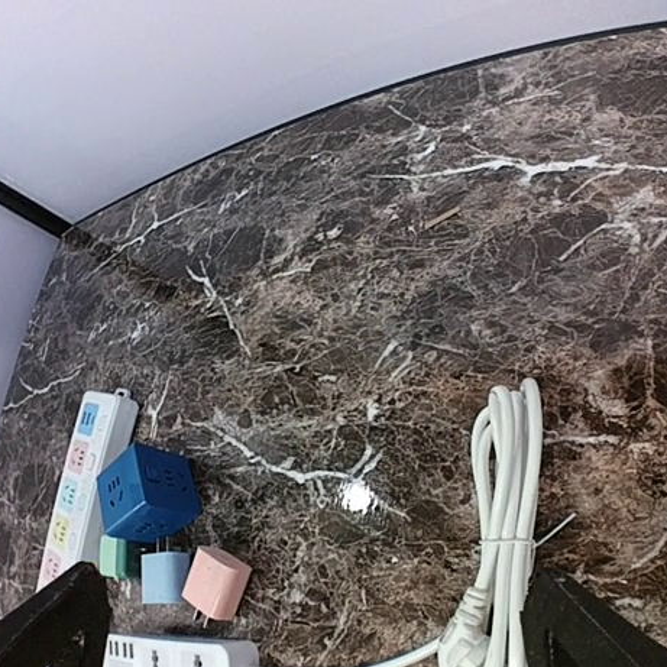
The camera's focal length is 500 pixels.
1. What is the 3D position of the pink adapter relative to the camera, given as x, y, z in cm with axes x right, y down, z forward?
(-7.0, 16.6, 31.6)
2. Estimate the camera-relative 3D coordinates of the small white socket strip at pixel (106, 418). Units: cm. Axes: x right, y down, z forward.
(-21.0, 7.0, 46.3)
